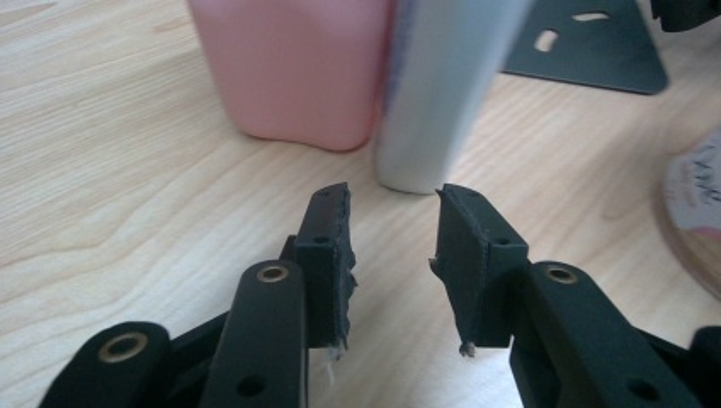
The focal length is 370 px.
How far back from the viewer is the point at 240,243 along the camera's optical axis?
0.468ft

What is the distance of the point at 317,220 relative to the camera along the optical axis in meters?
0.09

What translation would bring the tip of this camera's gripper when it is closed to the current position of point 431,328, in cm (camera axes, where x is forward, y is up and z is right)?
(1.7, -3.7, 1.5)

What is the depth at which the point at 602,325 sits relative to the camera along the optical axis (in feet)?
0.17

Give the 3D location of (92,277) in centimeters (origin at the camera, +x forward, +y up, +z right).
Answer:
(13.2, -2.7, -9.7)

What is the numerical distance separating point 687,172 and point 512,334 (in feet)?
0.45

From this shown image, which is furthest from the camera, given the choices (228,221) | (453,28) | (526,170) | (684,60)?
(684,60)

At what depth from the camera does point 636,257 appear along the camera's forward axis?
0.495ft

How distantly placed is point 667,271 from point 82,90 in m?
0.27

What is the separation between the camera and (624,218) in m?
0.16

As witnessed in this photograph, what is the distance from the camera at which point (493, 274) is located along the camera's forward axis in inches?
2.81

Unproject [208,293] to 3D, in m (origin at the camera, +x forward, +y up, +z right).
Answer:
(0.132, -0.032, -0.055)

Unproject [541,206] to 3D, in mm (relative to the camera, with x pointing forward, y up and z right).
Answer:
(160, -1, 79)

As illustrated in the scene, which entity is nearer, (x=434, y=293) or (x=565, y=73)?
(x=434, y=293)

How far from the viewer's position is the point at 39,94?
17.4cm

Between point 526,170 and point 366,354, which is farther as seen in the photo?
point 526,170

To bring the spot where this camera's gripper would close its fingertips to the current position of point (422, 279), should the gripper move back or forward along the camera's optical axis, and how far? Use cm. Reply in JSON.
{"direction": "forward", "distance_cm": 2.6}

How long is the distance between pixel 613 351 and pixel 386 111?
0.313 feet

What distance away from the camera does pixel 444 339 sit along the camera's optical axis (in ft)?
0.42

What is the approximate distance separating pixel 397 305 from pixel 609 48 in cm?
20.6

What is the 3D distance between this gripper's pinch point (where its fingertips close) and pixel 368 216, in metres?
0.04

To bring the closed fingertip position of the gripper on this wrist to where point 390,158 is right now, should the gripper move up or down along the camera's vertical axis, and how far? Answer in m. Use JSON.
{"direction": "up", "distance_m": 0.025}

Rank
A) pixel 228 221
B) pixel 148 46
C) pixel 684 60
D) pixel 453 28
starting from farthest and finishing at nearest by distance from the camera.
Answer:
pixel 684 60
pixel 148 46
pixel 228 221
pixel 453 28

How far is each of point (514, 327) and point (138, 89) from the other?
193 mm

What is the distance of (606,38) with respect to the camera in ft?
0.73

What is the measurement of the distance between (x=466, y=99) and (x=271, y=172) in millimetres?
89

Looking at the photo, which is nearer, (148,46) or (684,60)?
(148,46)
